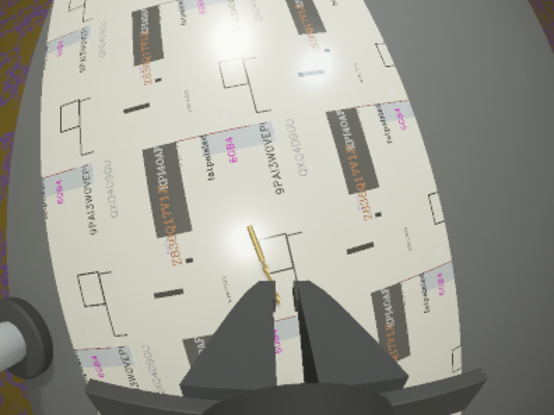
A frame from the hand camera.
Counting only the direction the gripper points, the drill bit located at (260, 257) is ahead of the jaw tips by 10 cm.
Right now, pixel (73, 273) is 22 cm from the gripper tips.
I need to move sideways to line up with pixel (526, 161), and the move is 34 cm right.
